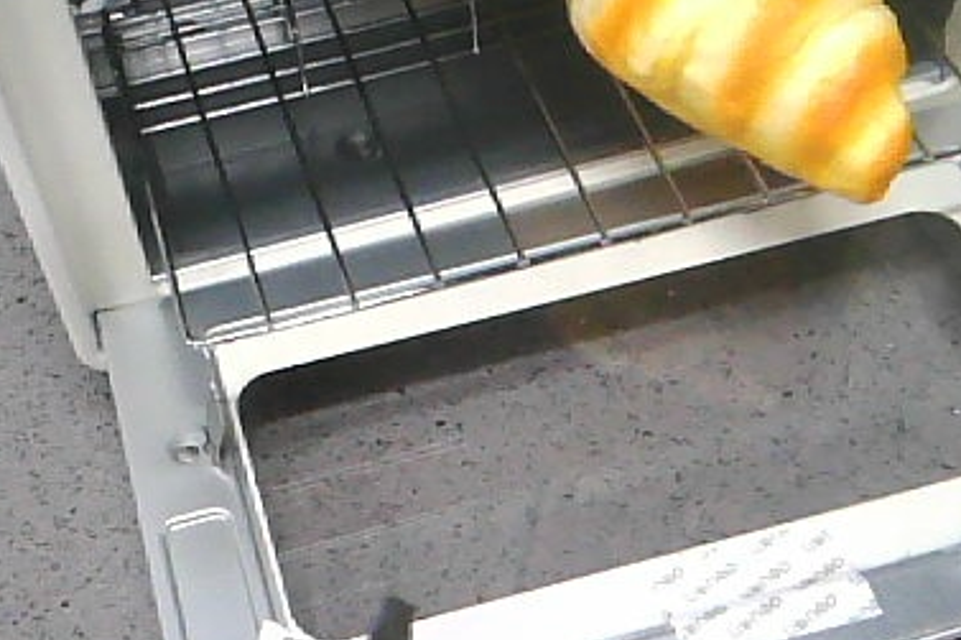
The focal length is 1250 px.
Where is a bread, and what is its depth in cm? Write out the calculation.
Position in the image: (743, 44)
Edge pixels: (605, 70), (906, 70)
Size in the image = 906 − 605 = 301 px
True size ≈ 7.5 cm
Distance = focal length × true size ÷ size in the image = 1250 × 7.5 ÷ 301 = 31.1 cm
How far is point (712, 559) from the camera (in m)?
0.32
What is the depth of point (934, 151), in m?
0.39
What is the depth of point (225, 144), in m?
0.40
